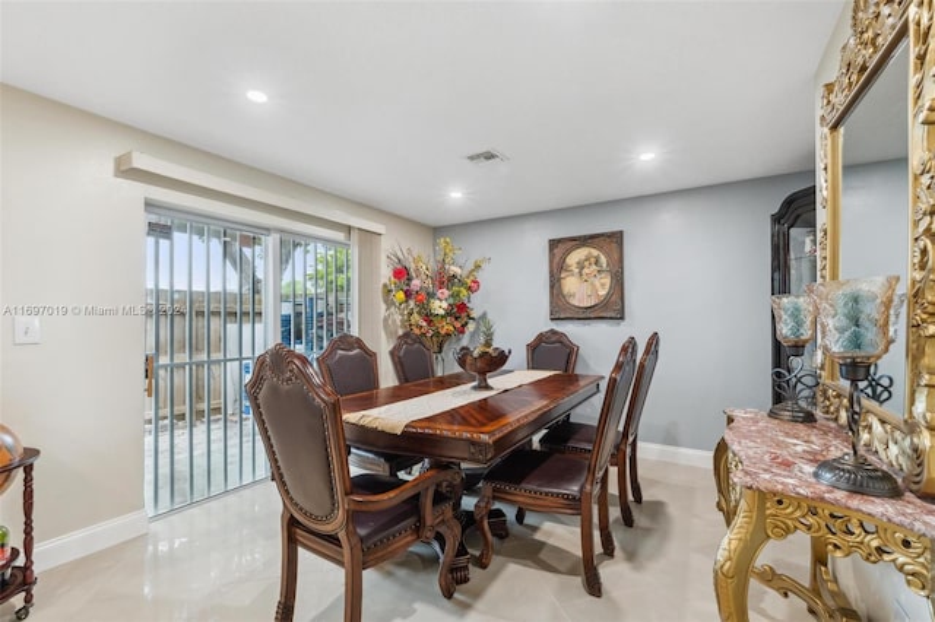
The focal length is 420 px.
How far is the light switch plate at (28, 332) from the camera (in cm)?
205.7
